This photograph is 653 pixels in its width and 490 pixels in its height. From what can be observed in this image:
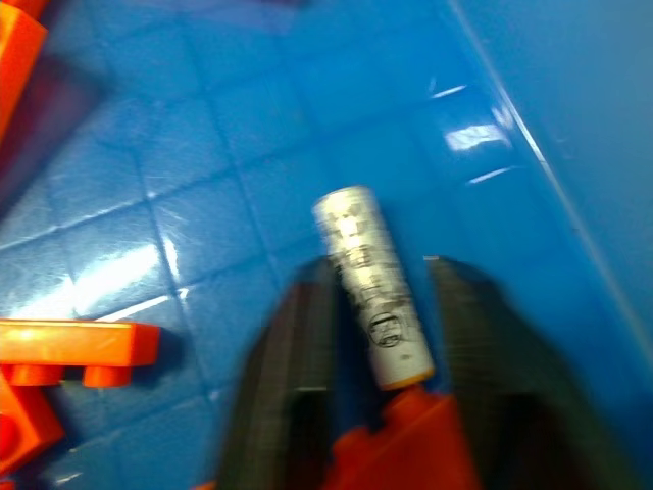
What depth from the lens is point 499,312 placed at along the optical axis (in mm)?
74

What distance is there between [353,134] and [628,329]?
0.090 metres

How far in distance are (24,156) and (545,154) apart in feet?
0.486

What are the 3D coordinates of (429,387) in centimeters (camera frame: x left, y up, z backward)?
(-2.6, -3.5, -9.7)

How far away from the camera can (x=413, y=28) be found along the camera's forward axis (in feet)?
0.415

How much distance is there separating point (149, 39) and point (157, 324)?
0.087 m

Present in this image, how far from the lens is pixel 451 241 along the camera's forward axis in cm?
10.8

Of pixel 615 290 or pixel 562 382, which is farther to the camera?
pixel 615 290

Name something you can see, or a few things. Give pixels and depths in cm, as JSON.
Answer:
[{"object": "small silver-grey cylindrical battery", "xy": [369, 285], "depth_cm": 9.7}]

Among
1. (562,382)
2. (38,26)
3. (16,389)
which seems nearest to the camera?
(562,382)

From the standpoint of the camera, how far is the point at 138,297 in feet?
0.339

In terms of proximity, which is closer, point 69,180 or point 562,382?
point 562,382

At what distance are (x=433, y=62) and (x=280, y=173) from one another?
60 millimetres

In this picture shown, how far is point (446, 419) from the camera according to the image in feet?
0.290

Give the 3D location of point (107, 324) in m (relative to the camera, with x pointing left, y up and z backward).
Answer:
(0.048, -0.018, -0.089)

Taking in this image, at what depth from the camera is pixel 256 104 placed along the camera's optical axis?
118mm

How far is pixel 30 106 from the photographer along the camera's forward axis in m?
0.115

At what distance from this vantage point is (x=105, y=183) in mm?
111
